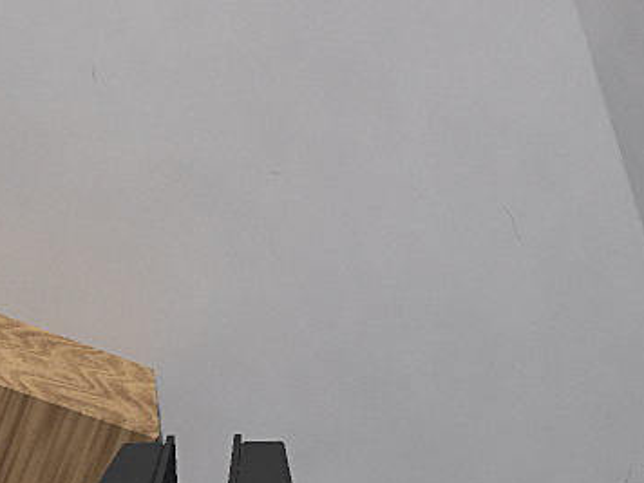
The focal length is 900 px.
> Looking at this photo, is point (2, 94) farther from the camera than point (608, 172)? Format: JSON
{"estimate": false}
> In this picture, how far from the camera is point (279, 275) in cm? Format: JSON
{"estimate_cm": 22.4}
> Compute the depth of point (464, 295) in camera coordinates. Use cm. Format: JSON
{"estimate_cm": 23.4}
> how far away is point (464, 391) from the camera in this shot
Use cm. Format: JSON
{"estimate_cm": 23.5}
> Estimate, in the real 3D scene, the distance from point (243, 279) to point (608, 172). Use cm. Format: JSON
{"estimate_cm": 10.1}
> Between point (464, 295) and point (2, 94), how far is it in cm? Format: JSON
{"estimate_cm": 12.3}
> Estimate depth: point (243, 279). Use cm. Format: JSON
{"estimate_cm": 22.2}
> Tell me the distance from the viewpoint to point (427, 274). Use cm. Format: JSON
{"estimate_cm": 23.1}
